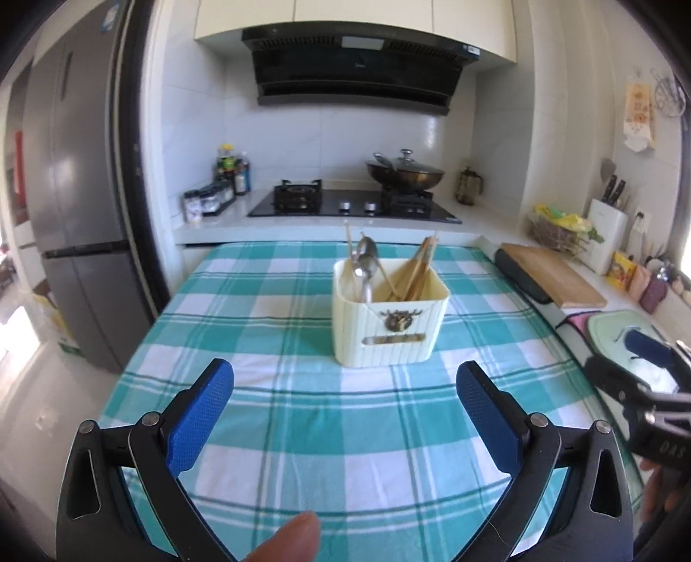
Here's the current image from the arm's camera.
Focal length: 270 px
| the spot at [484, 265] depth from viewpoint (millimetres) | 719 |
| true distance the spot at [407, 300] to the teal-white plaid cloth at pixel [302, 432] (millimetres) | 256 |
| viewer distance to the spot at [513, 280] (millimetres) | 612 |
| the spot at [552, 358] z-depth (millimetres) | 393 |
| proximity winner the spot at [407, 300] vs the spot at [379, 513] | spot at [379, 513] |
